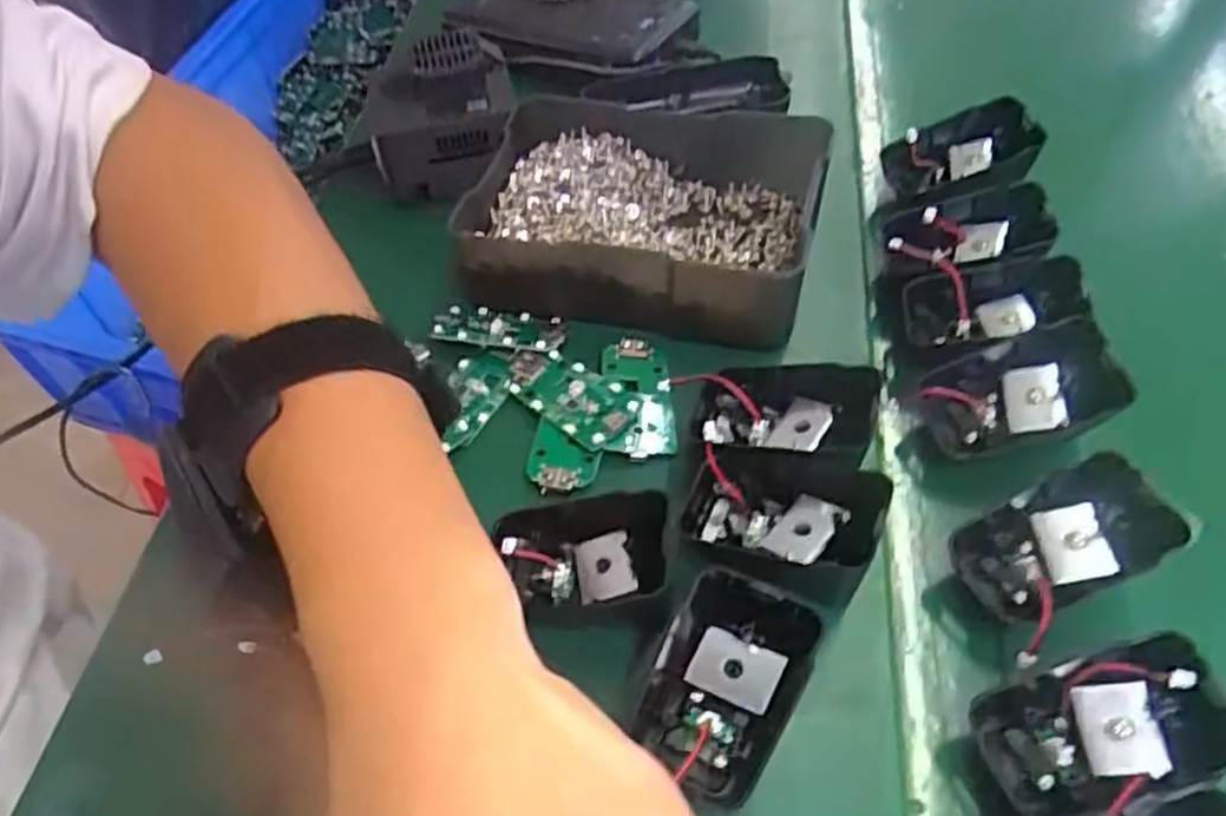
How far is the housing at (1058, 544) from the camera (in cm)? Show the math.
Opposite edges: (961, 585), (1161, 497)
Real span ≈ 7.8 cm
Span in pixels = √((1161 - 961)² + (585 - 497)²) = 219 px
Focal length ≈ 830 px
Distance = focal length · real span / span in pixels = 830 · 7.8 / 219 = 29.6 cm
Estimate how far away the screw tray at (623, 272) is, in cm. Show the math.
Opposite edges: (456, 206), (808, 261)
Real span ≈ 17.5 cm
Span in pixels = √((808 - 456)² + (261 - 206)²) = 356 px
Distance = focal length · real span / span in pixels = 830 · 17.5 / 356 = 40.8 cm
